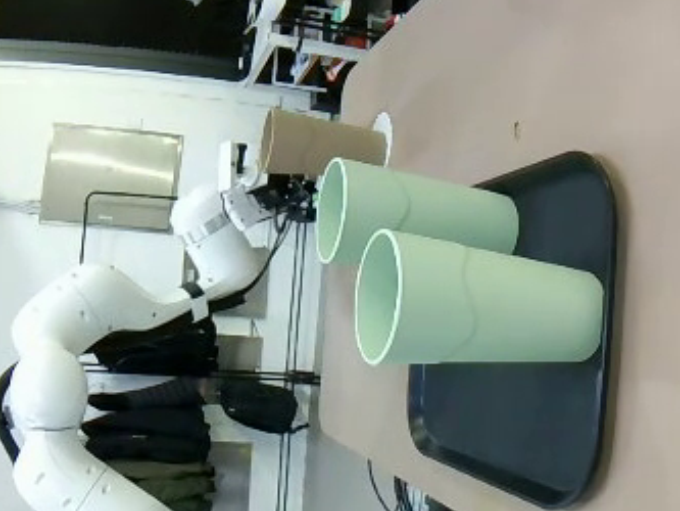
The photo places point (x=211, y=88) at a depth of 4.42 m.
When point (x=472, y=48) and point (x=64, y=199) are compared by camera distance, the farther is point (x=64, y=199).
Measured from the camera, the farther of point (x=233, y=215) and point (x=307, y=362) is point (x=307, y=362).
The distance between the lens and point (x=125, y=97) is 4.27 m.
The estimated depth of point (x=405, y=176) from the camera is 0.60 m.
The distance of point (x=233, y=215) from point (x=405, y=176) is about 0.56 m.
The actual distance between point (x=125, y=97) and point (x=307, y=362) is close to 1.93 m.
